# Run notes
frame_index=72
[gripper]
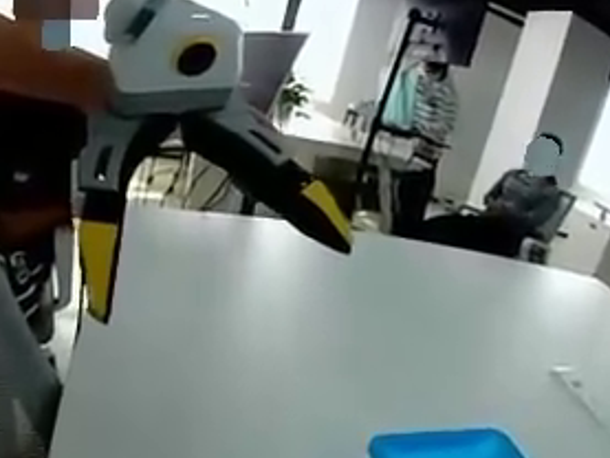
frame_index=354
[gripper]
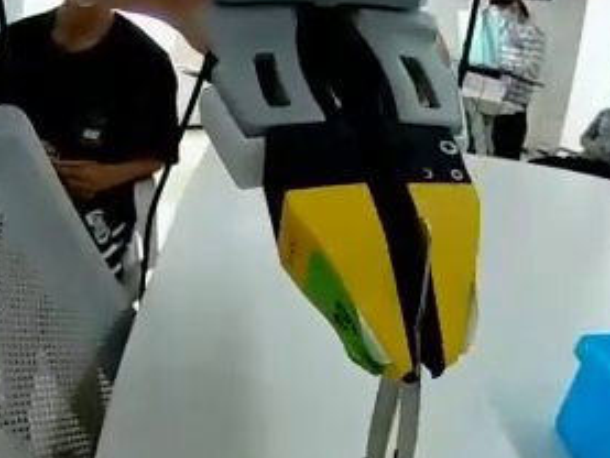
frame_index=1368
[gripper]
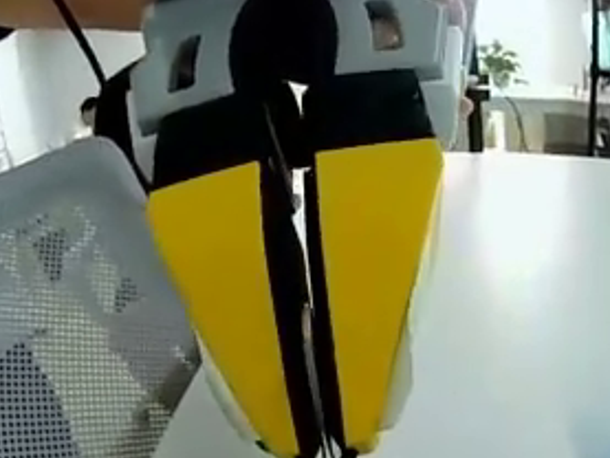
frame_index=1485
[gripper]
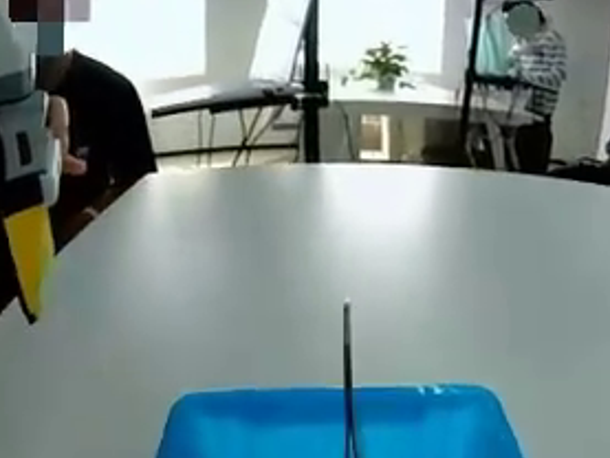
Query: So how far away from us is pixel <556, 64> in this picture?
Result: Around 2.21m.
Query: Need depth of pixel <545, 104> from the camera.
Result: Around 2.17m.
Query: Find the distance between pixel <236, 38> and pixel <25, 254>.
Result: Around 4.27m.
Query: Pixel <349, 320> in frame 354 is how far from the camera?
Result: Around 0.10m.
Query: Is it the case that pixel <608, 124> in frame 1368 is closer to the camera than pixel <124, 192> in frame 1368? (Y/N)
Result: N.
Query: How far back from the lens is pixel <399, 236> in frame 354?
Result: Around 0.12m.
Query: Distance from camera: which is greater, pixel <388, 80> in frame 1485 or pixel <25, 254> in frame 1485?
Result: Pixel <388, 80> in frame 1485.
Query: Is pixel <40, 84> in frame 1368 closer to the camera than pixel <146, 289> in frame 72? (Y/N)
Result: N.
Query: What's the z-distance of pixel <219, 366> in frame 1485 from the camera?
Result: Around 0.26m.
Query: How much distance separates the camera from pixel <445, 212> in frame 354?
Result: Around 0.11m.
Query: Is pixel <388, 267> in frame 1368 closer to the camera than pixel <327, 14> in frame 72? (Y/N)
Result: Y.
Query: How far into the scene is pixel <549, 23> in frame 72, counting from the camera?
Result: Around 3.85m.
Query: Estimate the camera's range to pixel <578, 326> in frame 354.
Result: Around 0.29m.
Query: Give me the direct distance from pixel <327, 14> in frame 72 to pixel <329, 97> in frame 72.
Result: Around 0.83m.
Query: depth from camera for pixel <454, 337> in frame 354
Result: Around 0.10m.
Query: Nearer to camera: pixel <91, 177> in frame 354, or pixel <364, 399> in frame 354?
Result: Pixel <364, 399> in frame 354.
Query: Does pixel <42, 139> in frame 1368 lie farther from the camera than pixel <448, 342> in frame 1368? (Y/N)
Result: Y.
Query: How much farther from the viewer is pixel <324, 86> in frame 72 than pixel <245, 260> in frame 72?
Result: Around 3.58m.
